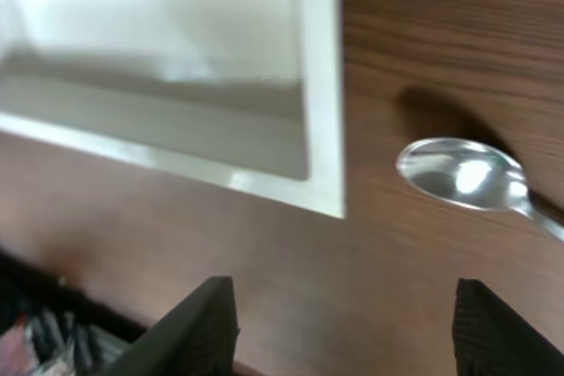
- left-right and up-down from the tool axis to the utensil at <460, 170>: right by 5.9 cm and down by 5.4 cm
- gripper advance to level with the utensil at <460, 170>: 14.3 cm
